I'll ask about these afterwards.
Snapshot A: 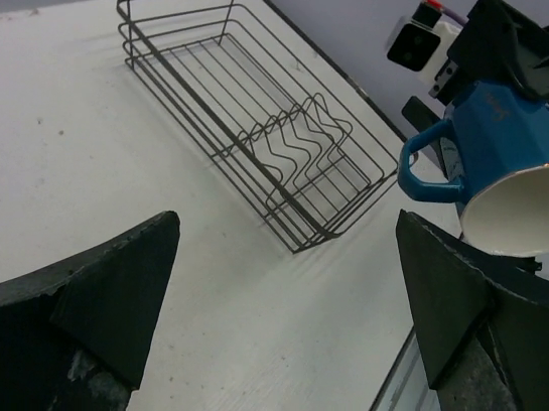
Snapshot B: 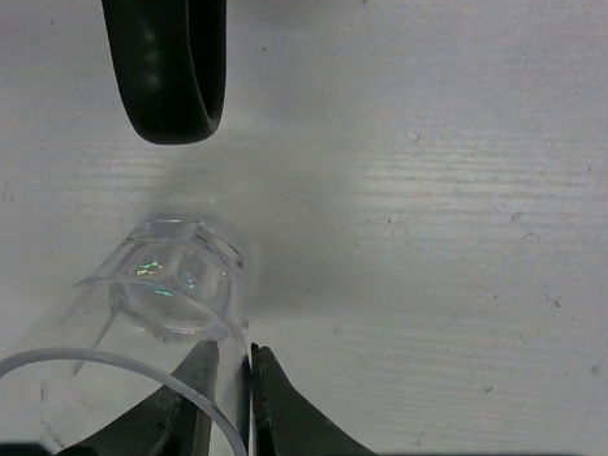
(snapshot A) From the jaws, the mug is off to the right as seen in the photo.
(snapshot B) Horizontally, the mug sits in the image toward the left.
